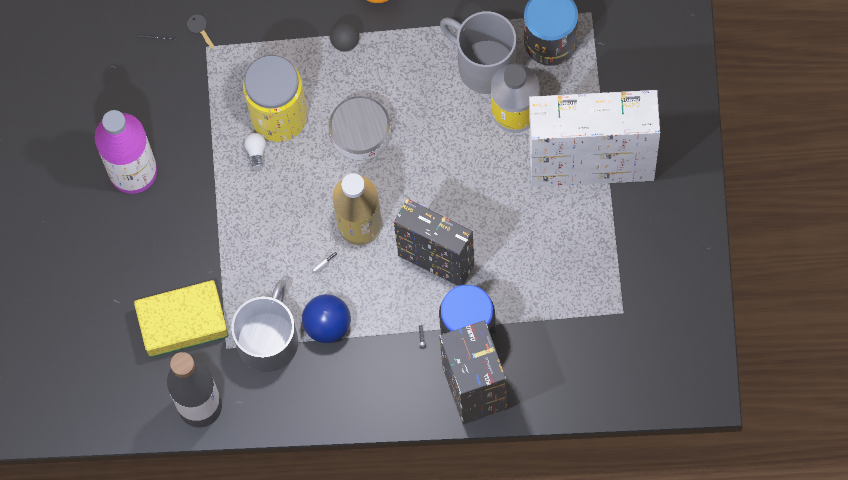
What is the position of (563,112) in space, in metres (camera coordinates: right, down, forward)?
(0.184, -0.169, 4.112)

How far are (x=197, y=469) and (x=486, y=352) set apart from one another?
35.27 inches

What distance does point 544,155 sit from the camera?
4.170 metres

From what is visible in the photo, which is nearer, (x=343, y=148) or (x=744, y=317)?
(x=343, y=148)

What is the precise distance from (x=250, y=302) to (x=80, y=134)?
1.224 feet

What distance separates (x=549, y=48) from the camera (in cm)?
428.1

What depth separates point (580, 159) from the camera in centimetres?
419.3

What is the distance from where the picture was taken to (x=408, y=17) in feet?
14.371

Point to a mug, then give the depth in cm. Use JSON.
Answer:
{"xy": [265, 331], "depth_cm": 424.9}

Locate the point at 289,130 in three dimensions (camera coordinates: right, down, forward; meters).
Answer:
(-0.186, -0.151, 4.291)

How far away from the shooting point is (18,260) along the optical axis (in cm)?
429.4

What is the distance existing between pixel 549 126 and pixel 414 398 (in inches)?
16.61

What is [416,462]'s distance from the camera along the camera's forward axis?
15.774ft

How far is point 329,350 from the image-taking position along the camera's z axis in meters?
4.244

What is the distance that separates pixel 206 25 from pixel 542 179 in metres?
0.530

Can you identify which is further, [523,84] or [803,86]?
[803,86]

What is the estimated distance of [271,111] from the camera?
4.205 meters

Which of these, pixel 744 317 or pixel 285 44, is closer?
pixel 285 44
